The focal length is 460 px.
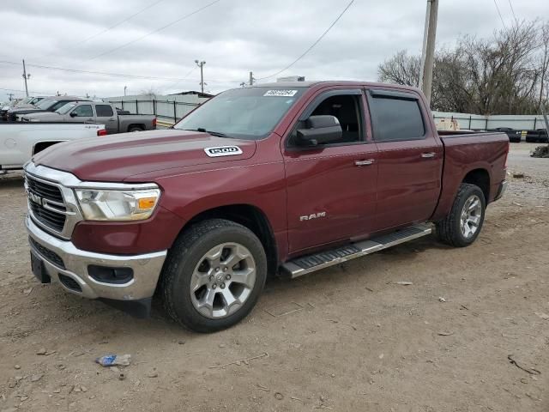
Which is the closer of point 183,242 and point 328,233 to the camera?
point 183,242

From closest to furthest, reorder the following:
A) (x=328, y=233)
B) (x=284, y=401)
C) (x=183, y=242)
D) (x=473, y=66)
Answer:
(x=284, y=401), (x=183, y=242), (x=328, y=233), (x=473, y=66)

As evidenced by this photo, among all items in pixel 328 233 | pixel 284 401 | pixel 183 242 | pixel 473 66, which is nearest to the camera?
pixel 284 401

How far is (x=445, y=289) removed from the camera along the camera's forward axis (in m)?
4.50

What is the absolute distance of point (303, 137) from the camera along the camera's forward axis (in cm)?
370

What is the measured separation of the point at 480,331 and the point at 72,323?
323cm

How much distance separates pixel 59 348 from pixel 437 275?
3.67 metres

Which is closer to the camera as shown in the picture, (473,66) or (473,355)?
(473,355)

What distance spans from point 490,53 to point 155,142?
5195cm

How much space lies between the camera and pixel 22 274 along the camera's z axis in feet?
15.0

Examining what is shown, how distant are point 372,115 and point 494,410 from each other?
110 inches

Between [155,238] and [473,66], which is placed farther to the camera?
[473,66]

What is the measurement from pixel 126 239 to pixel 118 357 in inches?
33.1

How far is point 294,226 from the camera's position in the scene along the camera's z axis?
3.82 m

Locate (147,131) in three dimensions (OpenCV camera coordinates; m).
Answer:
(-1.20, -0.70, 4.34)

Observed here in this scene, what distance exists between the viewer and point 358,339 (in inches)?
137

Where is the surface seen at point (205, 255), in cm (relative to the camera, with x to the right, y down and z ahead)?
(-50, 35, 329)

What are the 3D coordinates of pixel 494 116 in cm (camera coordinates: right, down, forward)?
(2005, -817, 4181)

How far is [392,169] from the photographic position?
4555 millimetres

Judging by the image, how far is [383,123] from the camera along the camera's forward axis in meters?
4.62

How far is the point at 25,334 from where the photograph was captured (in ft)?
11.3

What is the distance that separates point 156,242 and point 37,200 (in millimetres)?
1098

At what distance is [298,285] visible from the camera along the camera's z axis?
452cm
